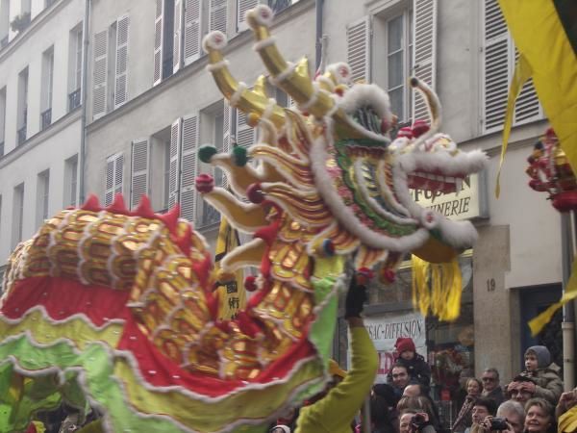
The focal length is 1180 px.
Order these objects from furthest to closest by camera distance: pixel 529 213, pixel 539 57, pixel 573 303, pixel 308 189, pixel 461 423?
pixel 529 213, pixel 461 423, pixel 573 303, pixel 308 189, pixel 539 57

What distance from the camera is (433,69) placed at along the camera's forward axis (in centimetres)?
1139

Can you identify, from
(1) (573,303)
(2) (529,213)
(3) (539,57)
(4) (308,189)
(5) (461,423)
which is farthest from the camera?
(2) (529,213)

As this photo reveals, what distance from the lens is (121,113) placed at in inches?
740

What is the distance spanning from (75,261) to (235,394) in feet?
2.79

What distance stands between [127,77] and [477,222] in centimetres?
956

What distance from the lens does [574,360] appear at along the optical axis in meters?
5.68

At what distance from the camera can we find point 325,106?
4363 mm

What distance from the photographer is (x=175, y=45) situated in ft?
57.4

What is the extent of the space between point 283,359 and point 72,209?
110cm

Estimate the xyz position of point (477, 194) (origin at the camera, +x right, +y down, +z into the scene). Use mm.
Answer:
(1717, -197, 10750)

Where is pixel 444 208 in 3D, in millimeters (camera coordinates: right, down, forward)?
(1458, -76, 11039)

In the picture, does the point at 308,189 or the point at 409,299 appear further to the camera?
the point at 409,299

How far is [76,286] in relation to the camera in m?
4.54

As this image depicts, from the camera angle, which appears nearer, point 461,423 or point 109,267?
point 109,267

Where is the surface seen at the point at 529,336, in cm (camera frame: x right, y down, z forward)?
(210, 104, 1030)

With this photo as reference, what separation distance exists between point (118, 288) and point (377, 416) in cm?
270

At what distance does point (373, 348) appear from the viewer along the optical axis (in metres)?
4.49

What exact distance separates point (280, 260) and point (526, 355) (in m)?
3.17

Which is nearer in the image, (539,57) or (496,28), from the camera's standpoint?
(539,57)

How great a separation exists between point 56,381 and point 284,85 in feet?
5.15

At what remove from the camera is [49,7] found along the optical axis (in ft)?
74.5

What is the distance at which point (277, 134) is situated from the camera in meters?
4.54
